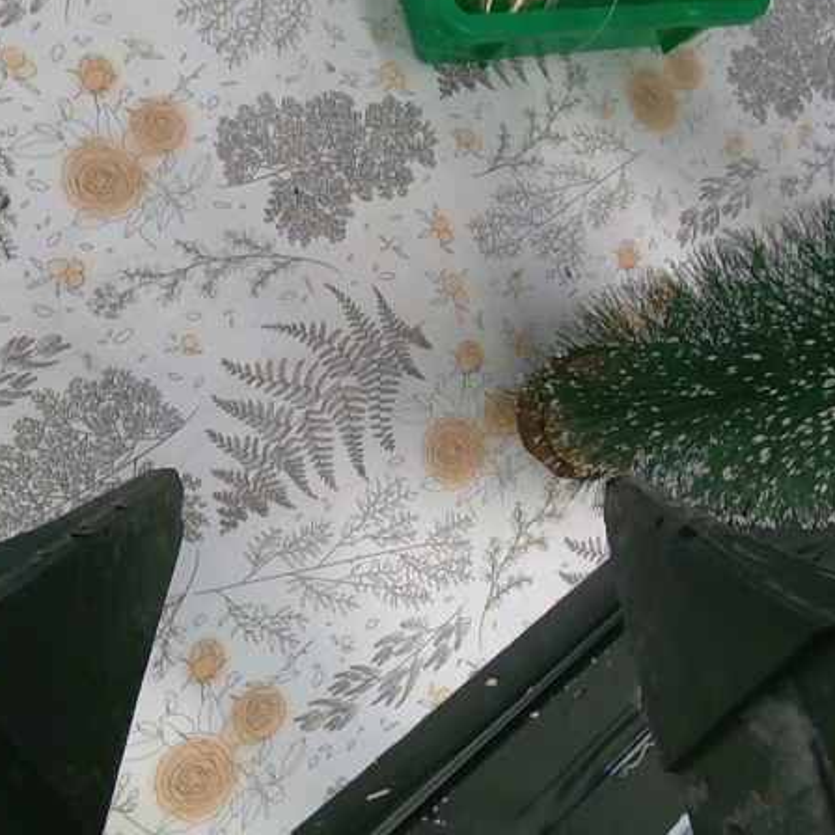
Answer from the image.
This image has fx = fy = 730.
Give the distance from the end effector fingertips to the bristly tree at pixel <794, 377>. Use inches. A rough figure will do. 6
